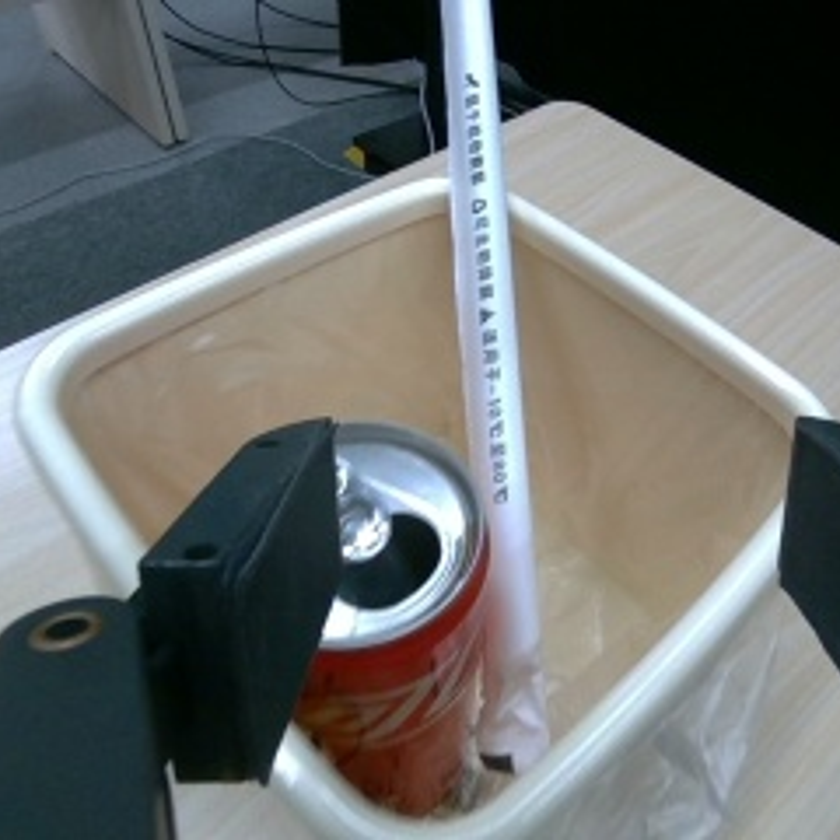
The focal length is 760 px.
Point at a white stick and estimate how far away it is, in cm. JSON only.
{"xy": [516, 708], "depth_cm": 18.9}
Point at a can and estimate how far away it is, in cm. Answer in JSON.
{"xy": [390, 691], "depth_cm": 15.4}
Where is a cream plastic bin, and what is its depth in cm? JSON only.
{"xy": [299, 330], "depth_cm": 23.8}
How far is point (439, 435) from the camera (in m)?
0.31
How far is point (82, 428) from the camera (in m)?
0.19
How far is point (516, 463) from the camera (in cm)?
20.4
